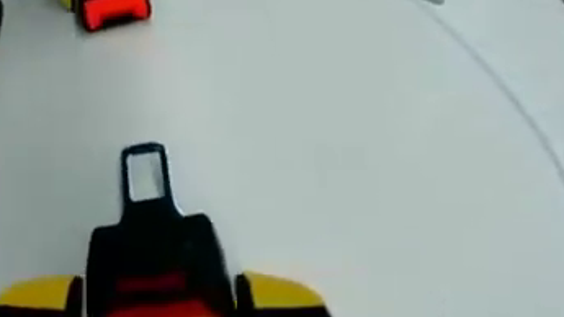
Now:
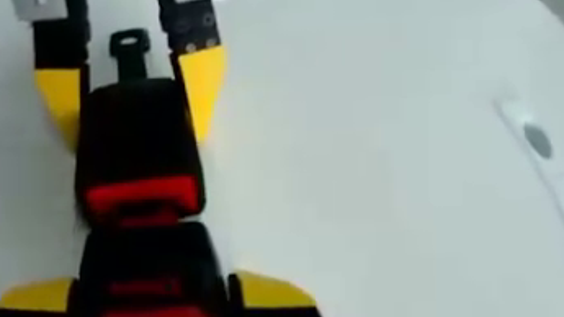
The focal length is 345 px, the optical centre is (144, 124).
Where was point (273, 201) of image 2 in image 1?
[199, 12]
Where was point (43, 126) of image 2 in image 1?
[50, 3]
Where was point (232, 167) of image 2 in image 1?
[172, 1]
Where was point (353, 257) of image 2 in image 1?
[255, 33]
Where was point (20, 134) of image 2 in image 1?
[35, 9]
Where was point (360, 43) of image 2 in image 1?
out of view
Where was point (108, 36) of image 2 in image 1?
out of view
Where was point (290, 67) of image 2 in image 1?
out of view
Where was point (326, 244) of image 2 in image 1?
[235, 27]
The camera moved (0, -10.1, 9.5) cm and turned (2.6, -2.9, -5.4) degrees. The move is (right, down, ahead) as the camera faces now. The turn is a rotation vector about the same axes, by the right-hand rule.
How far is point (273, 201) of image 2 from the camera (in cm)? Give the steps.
In image 1: (199, 12)
Lens distortion: too large to triangulate
Depth ≈ 14.6 cm
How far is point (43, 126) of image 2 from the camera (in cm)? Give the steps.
In image 1: (50, 3)
Lens distortion: too large to triangulate
Depth ≈ 19.4 cm
